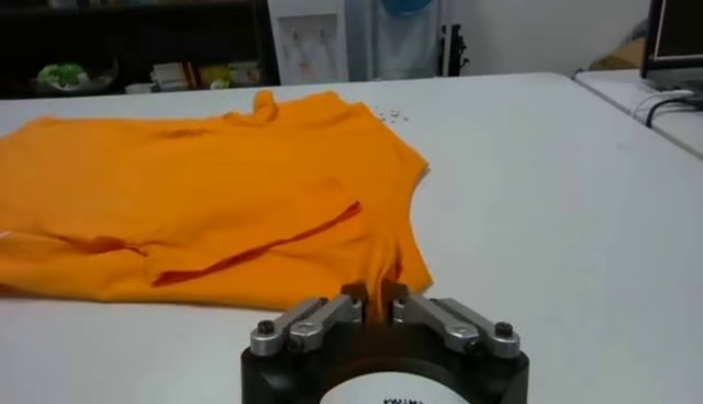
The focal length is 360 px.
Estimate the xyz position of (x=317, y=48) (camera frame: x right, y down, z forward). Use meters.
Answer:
(-0.158, -0.649, 1.506)

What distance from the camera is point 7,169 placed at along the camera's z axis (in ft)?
1.316

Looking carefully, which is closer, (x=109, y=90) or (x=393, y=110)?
(x=393, y=110)

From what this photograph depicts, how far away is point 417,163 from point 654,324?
0.710 ft

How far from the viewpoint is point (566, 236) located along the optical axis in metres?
0.264

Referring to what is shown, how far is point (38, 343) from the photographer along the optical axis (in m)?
0.214

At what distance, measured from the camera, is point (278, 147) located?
408 mm

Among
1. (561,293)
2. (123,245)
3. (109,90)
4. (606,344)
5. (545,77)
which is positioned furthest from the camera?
(109,90)

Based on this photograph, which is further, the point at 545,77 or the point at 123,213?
the point at 545,77

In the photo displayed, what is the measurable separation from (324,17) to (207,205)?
1.333 meters

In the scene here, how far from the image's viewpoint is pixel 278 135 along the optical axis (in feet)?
1.433

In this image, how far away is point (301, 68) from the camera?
1.553 meters

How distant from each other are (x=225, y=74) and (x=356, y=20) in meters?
0.700

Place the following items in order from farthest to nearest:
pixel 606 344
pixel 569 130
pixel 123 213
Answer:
pixel 569 130 → pixel 123 213 → pixel 606 344

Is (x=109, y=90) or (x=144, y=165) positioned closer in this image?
(x=144, y=165)

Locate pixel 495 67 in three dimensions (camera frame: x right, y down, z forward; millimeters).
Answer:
(747, -723, 1904)

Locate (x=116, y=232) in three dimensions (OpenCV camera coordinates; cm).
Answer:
(-19.4, 2.3, 28.9)

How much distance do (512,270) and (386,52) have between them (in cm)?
181.7

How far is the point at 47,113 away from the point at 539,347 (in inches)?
28.49

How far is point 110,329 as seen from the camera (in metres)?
0.219

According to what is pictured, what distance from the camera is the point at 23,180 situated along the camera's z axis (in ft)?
1.245

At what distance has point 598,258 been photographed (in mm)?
245

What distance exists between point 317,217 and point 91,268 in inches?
6.43
